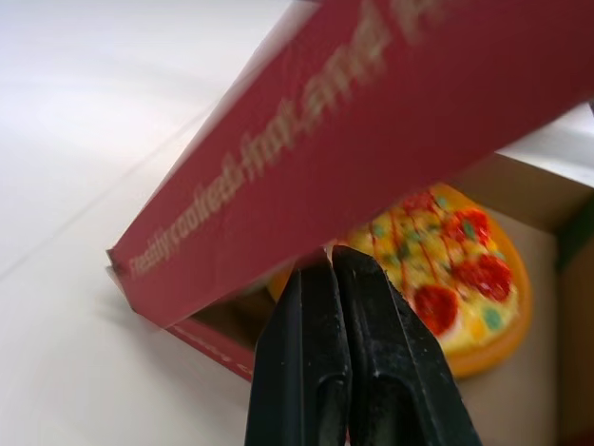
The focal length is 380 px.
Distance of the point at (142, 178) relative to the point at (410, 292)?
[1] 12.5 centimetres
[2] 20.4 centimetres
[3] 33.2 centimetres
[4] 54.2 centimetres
2
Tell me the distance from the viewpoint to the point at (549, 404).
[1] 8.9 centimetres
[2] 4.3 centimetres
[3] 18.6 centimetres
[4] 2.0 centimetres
3
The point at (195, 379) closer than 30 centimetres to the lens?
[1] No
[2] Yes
2
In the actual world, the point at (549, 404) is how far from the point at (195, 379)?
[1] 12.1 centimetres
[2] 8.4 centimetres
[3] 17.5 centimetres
3
